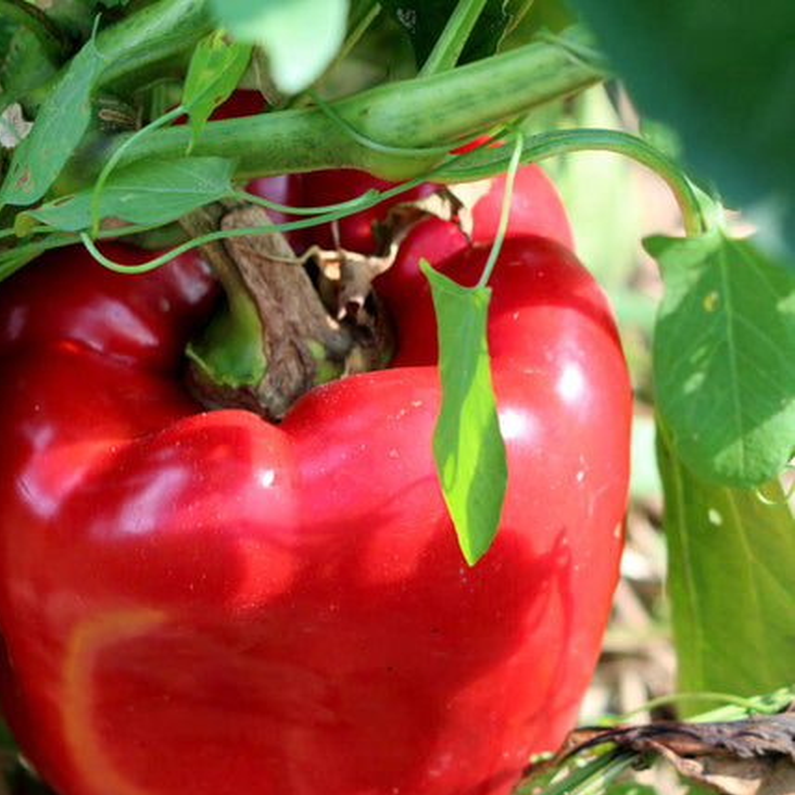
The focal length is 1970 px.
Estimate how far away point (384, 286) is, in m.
0.29
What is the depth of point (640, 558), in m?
0.41
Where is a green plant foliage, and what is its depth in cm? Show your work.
Location: (466, 416)
Opposite edges: (454, 282), (477, 556)
Size in the image = sqrt((477 - 454)^2 + (556 - 282)^2) = 275 px
Physical size: about 3.1 cm
Distance from the camera = focal length * physical size / size in the image = 1970 * 3.1 / 275 = 22.2 cm
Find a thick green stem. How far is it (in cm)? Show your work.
Location: (373, 119)
Opposite edges: (62, 182), (603, 75)
Size in the image = sqrt((603 - 62)^2 + (182 - 75)^2) = 551 px
Physical size: about 6.7 cm
Distance from the camera = focal length * physical size / size in the image = 1970 * 6.7 / 551 = 24.0 cm
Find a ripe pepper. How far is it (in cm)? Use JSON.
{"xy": [288, 566], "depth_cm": 25.6}
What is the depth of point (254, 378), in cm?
27.8
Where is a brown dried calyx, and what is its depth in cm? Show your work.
Location: (280, 319)
Opposite edges: (188, 217), (332, 378)
Size in the image = sqrt((332 - 188)^2 + (378 - 217)^2) = 216 px
Physical size: about 3.1 cm
Distance from the camera = focal length * physical size / size in the image = 1970 * 3.1 / 216 = 28.3 cm
